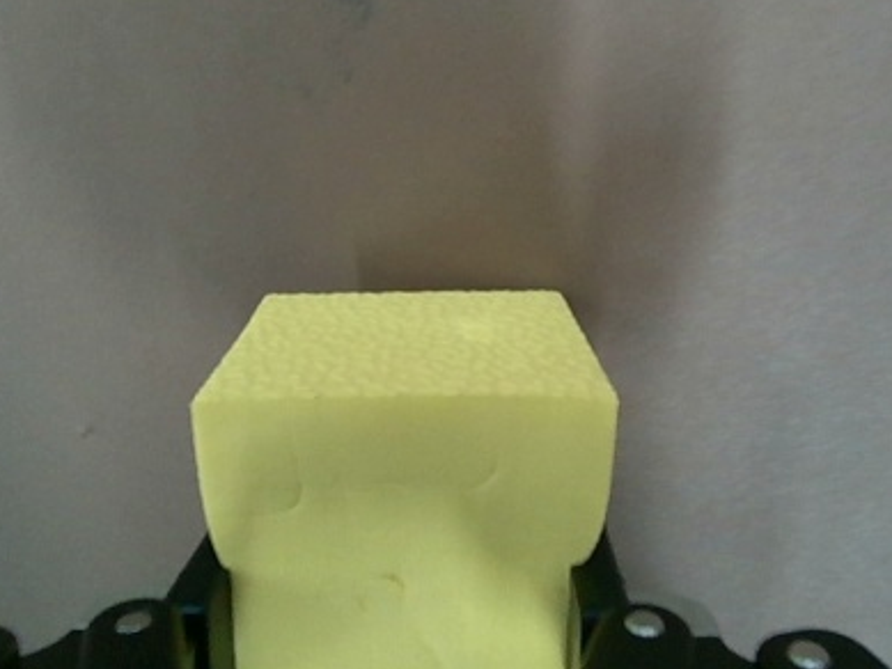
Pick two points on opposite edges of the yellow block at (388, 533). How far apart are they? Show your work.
Real span ≈ 5.6 cm
Edges: (213, 536), (598, 531)
Span in pixels = √((598 - 213)² + (536 - 531)²) = 385 px
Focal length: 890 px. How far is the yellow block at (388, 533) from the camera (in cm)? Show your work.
Distance = focal length × real span / span in pixels = 890 × 5.6 / 385 = 12.9 cm
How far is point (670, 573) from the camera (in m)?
0.20
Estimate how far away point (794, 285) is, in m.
0.18
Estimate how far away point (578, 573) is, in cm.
13.1
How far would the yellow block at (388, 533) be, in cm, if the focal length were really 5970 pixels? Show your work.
Distance = focal length × real span / span in pixels = 5970 × 5.6 / 385 = 86.8 cm
